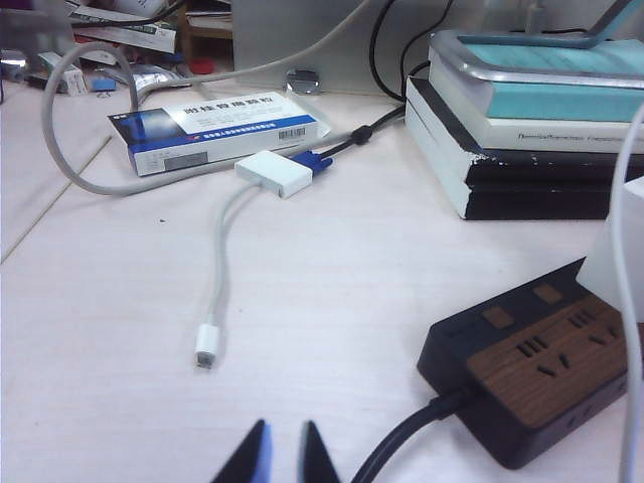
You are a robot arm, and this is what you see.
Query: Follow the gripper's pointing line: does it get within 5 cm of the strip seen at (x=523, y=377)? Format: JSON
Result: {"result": false}
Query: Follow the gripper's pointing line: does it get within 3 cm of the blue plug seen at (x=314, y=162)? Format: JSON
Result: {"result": false}
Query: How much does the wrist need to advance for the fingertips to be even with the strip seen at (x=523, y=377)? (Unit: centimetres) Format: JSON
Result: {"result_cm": 10}
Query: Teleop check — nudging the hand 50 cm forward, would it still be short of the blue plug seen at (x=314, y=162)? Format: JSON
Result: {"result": false}
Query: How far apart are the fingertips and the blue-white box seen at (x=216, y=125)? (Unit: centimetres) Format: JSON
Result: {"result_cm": 41}
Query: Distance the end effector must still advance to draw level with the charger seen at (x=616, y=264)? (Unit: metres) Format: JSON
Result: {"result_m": 0.15}
